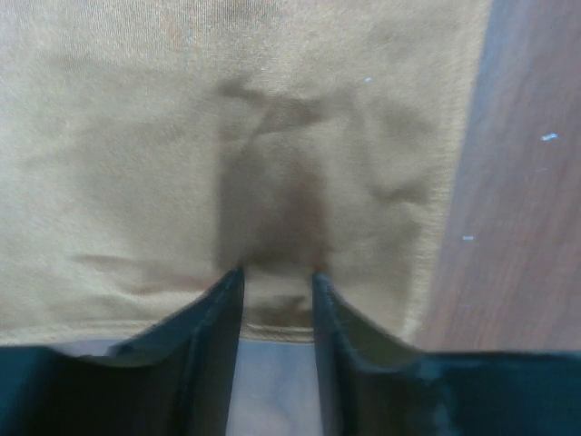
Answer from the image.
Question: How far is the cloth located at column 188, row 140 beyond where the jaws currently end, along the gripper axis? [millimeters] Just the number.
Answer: 29

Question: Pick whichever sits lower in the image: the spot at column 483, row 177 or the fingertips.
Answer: the fingertips

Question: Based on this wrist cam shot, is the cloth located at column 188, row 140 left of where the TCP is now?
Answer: yep

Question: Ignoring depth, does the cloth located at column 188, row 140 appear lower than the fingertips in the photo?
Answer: nope

